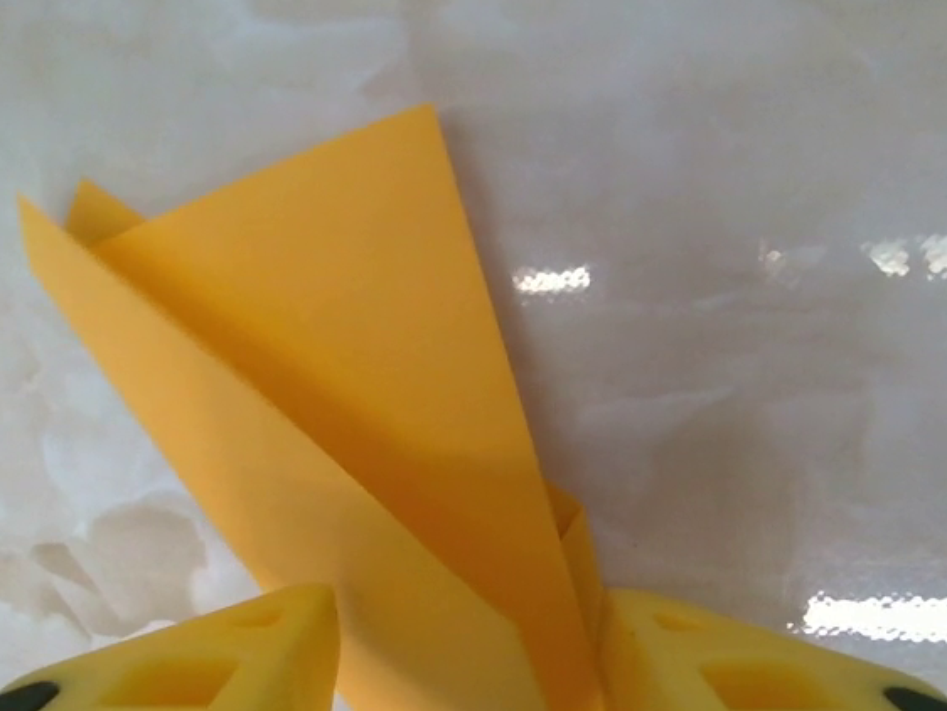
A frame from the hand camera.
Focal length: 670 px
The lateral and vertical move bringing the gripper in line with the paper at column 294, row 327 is 3 centimeters to the left and 4 centimeters up.
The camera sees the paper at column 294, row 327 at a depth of 9 centimeters.
